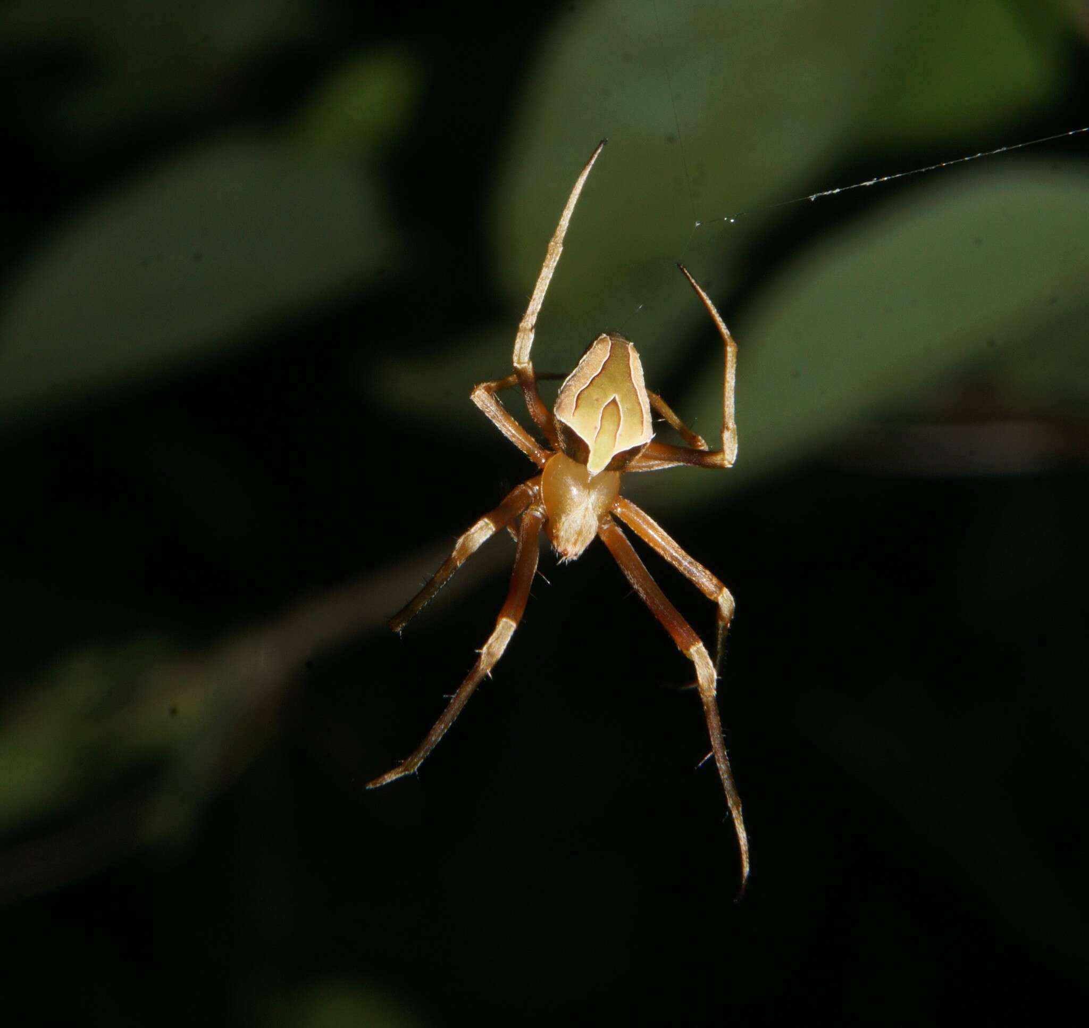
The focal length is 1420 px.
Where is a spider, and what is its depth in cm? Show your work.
Position in the image: (591, 499)
Opposite edges: (591, 156), (743, 885)
Size in pixels = sqrt((743 - 591)**2 + (885 - 156)**2) = 745 px
Physical size ~ 3.2 cm
Distance from the camera = focal length * physical size / size in pixels = 1420 * 3.2 / 745 = 6.1 cm
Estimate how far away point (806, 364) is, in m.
0.05
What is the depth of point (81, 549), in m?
0.07
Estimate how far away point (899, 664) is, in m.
0.07
